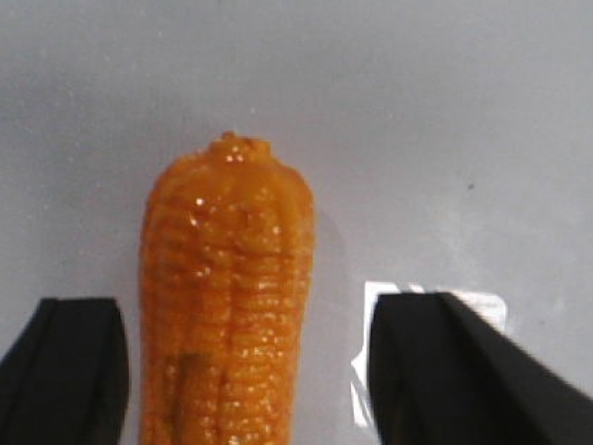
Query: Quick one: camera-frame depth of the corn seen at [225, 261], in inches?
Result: 6.3
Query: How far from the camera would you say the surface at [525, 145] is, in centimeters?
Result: 20.3
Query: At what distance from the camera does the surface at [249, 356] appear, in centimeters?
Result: 16.5
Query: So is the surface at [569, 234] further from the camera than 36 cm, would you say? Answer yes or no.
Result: No
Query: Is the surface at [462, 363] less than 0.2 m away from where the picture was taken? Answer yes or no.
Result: Yes
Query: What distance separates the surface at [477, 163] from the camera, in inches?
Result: 8.0
